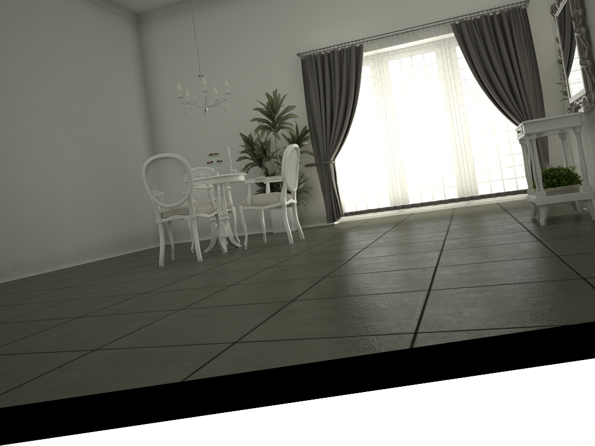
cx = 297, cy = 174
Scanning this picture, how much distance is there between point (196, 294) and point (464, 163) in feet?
17.2

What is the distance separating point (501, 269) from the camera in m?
2.40

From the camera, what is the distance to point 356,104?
24.7 ft

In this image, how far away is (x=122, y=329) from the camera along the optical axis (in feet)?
7.37

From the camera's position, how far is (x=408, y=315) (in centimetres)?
180

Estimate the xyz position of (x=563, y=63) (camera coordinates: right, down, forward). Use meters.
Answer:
(2.27, -0.95, 4.37)

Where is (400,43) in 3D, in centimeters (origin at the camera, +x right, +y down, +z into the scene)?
(151, -192, 754)

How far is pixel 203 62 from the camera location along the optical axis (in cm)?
858

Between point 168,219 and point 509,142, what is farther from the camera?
point 509,142

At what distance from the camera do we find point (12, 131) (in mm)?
6120

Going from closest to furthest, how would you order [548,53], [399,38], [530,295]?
[530,295]
[548,53]
[399,38]

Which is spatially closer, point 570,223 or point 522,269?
point 522,269

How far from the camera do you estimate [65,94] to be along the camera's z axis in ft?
23.1

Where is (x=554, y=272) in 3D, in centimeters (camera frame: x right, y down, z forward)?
(109, 41, 217)

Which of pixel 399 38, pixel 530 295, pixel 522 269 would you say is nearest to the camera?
pixel 530 295

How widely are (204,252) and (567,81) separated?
13.3 feet

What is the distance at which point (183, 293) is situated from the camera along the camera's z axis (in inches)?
119

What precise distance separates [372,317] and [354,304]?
0.27m

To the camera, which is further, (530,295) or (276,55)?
(276,55)

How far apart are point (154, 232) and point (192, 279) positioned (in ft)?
16.9

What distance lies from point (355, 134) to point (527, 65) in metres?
2.52

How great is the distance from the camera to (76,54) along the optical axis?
7.38m

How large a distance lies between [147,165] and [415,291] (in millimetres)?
3370
